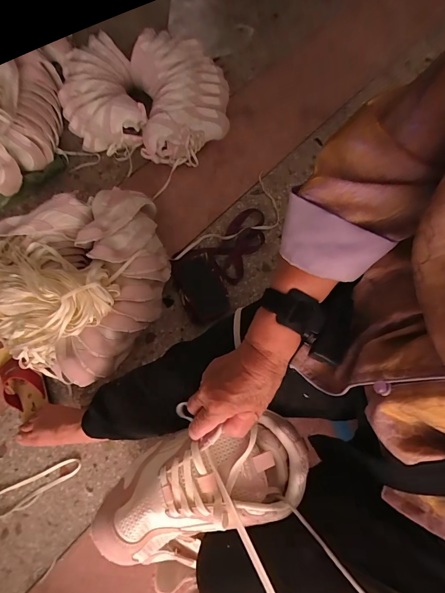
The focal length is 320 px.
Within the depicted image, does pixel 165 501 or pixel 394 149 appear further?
pixel 165 501

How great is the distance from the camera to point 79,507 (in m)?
0.66

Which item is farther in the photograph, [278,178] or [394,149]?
[278,178]

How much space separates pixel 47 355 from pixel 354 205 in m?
0.63

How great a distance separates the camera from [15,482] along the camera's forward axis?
67.3cm

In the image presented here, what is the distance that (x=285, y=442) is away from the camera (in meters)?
0.35

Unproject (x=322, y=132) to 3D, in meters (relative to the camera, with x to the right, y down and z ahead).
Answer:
(0.304, -0.502, 0.969)

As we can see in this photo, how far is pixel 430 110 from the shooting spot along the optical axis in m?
0.22

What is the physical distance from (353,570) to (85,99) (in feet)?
3.65

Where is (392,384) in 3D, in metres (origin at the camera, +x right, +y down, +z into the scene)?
(0.132, 0.069, 0.247)

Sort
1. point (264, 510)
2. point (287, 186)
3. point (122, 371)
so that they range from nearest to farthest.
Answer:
point (264, 510)
point (122, 371)
point (287, 186)

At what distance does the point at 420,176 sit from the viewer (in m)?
0.25

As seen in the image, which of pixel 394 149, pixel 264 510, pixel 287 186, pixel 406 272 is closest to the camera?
pixel 394 149

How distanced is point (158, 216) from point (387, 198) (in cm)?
66.4

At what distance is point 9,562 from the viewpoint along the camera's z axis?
24.75 inches

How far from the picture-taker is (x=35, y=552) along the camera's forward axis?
63.2 cm

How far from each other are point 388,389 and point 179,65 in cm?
106.4

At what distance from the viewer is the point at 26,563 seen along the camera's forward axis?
628 mm

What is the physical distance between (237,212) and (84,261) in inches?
17.21

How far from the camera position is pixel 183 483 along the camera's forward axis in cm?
33.6

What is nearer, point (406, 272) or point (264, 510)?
point (406, 272)

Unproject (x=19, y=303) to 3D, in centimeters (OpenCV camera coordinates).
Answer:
(-40.7, 1.3, 63.8)

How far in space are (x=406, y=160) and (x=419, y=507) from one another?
0.29 m
